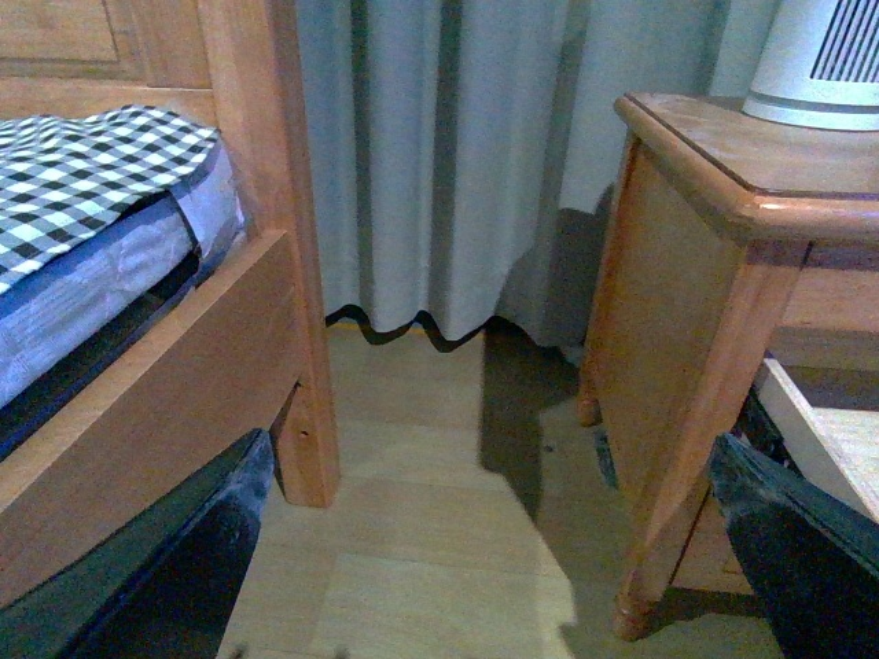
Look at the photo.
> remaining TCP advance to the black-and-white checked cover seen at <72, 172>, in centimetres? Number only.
27.0
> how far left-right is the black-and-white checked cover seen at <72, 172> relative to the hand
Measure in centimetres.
left: 23.9
